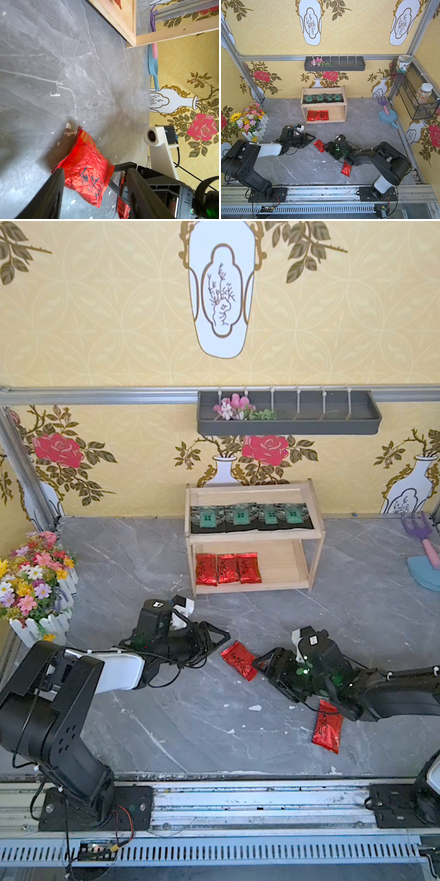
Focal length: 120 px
| end effector advance needed to reach the crumpled red foil packet near (86, 170) (mm) | 30 |
